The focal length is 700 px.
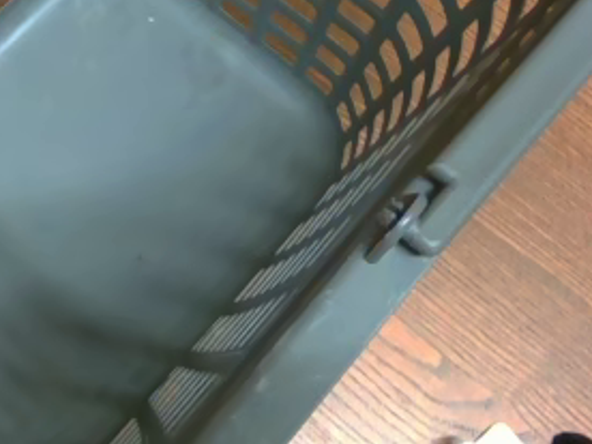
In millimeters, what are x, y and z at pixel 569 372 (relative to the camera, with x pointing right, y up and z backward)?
(170, -95, -474)

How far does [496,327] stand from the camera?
473 millimetres

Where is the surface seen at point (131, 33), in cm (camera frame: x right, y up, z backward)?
(-11.0, 12.7, -45.7)

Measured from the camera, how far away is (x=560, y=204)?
50.4cm

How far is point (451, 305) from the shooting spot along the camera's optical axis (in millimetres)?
472

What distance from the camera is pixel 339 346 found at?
14.9 cm

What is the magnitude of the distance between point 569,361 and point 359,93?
219 millimetres

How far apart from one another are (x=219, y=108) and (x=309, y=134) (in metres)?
0.061

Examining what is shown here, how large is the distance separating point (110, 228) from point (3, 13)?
6.24 inches

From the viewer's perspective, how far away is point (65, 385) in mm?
397

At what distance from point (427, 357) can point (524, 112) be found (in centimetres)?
31.6

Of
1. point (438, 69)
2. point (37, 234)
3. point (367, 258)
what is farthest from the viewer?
point (37, 234)

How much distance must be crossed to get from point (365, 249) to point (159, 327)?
0.930 feet

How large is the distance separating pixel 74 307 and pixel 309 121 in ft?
0.631

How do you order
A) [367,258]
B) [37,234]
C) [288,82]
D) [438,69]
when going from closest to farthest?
[367,258]
[438,69]
[37,234]
[288,82]

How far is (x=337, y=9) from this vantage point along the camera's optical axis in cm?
38.0

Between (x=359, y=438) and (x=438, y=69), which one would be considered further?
(x=359, y=438)

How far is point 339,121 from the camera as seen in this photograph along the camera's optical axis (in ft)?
1.500

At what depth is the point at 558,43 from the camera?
0.172m

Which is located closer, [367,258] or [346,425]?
[367,258]

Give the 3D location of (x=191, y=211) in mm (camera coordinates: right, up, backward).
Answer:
(-66, 7, -436)

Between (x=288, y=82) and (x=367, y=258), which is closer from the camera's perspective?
(x=367, y=258)

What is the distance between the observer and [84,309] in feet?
1.343
